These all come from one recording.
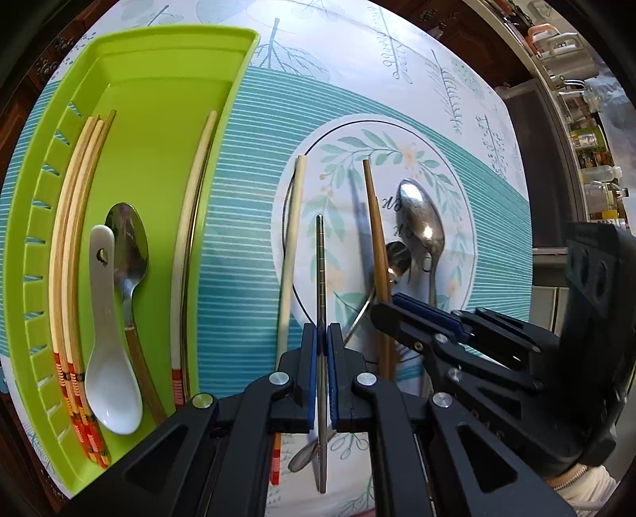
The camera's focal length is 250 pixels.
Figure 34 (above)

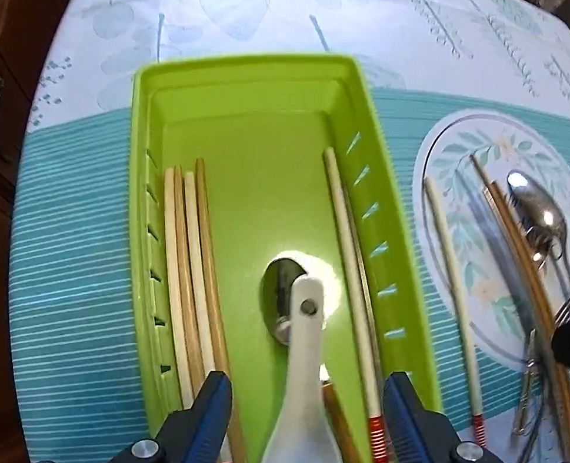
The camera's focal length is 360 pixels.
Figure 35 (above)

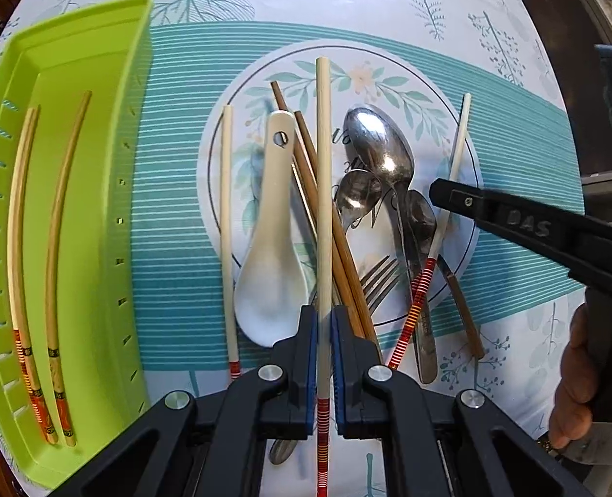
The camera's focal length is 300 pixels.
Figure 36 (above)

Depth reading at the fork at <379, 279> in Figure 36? 18.3 cm
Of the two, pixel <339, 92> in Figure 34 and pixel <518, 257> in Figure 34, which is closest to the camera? pixel <339, 92> in Figure 34
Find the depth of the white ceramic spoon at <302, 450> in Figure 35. 14.2 cm
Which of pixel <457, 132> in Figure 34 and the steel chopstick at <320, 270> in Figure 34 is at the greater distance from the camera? pixel <457, 132> in Figure 34
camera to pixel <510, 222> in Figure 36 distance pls 9.4 cm
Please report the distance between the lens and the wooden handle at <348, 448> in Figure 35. 14.9 cm
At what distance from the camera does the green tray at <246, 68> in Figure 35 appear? 18.0 cm
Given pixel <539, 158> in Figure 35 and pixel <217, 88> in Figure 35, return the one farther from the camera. pixel <539, 158> in Figure 35
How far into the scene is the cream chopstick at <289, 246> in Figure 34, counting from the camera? 14.1 cm
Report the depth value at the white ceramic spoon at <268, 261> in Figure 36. 16.1 cm
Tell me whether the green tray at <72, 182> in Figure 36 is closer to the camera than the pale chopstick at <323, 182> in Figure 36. no
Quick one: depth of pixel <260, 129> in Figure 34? 13.3 cm
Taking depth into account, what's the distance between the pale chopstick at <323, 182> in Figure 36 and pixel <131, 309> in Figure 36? 12.5 cm
